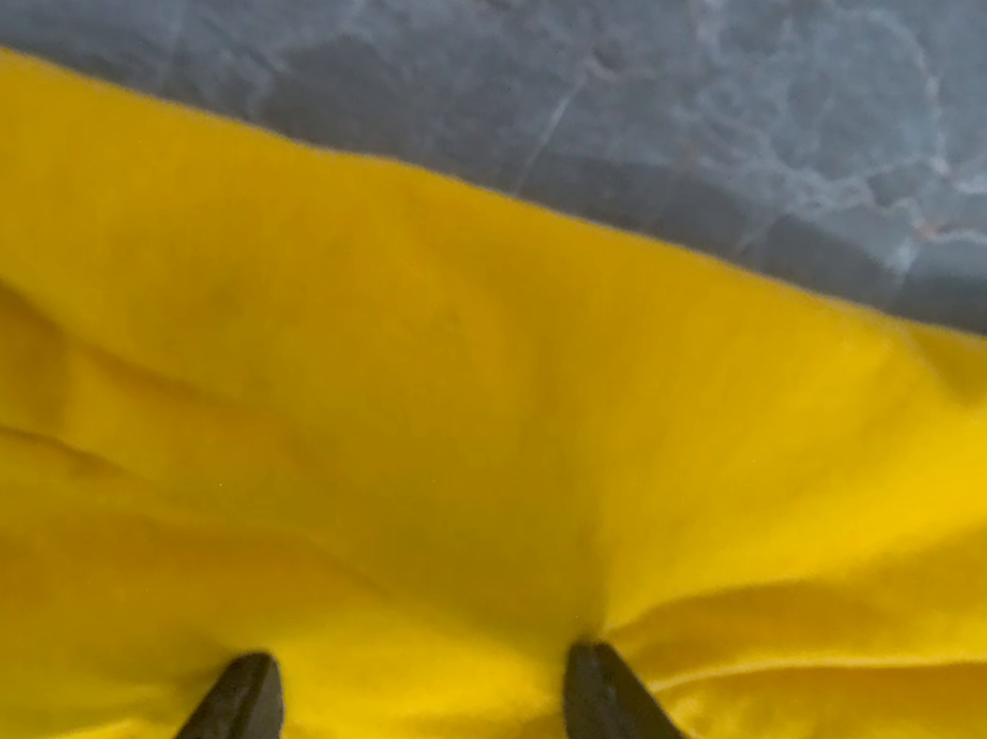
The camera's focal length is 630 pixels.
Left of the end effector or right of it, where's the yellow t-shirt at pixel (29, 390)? Left.
